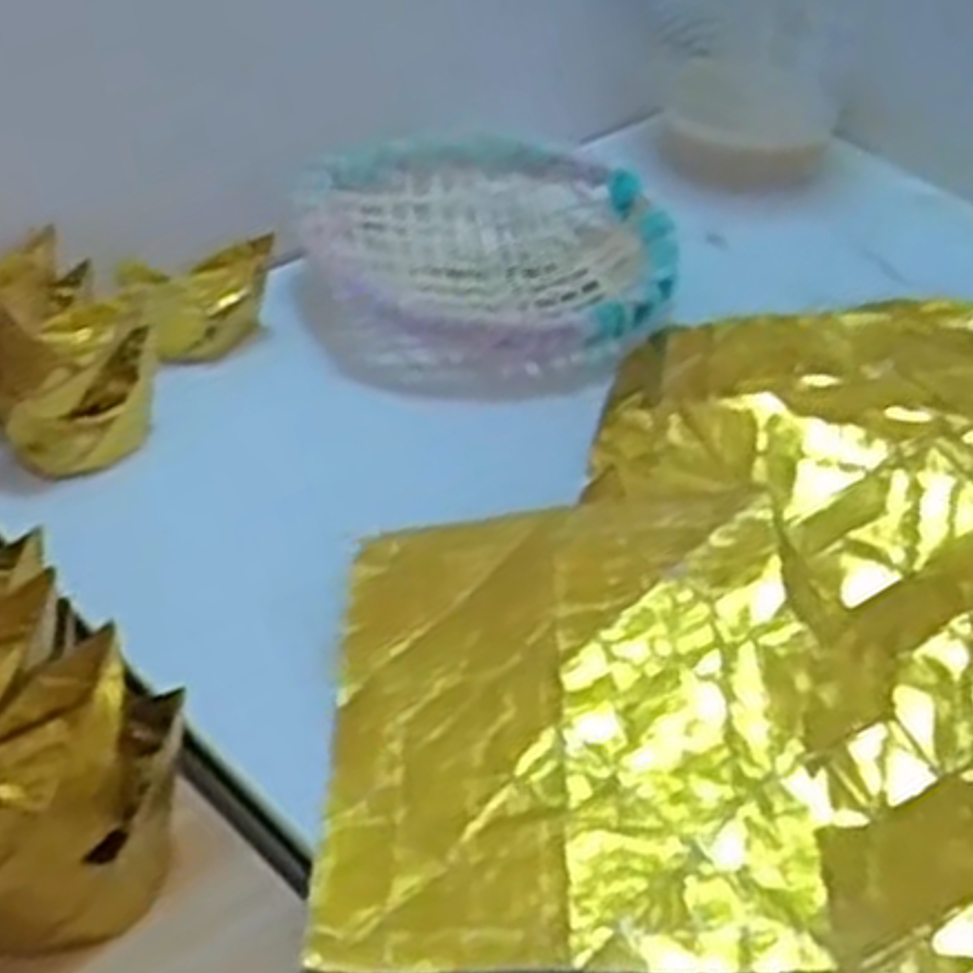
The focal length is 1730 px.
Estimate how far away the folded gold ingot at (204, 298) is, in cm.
56.4
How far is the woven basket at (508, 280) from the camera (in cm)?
59.7
